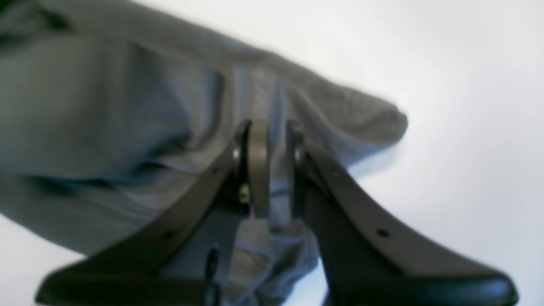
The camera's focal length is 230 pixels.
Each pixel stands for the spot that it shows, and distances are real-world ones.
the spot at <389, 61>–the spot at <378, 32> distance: 2.6cm.
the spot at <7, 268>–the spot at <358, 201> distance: 21.8cm.
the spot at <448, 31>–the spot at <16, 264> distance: 39.0cm.
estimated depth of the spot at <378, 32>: 20.3cm.
